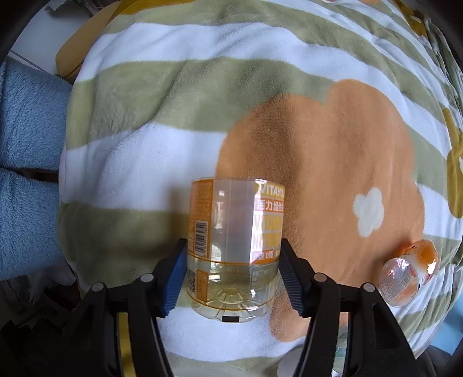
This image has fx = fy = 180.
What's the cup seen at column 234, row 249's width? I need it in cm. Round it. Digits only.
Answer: 5
